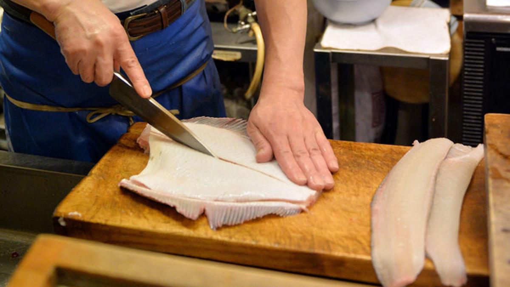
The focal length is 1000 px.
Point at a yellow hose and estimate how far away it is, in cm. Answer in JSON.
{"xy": [258, 62], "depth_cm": 230.2}
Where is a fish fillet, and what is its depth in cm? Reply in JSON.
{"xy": [216, 177], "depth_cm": 144.2}
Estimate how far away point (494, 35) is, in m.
2.066
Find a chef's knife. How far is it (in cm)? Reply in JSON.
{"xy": [138, 102], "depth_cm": 148.2}
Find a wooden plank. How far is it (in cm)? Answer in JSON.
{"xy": [264, 237], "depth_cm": 134.4}
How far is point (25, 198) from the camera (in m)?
1.612
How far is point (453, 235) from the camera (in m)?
1.302
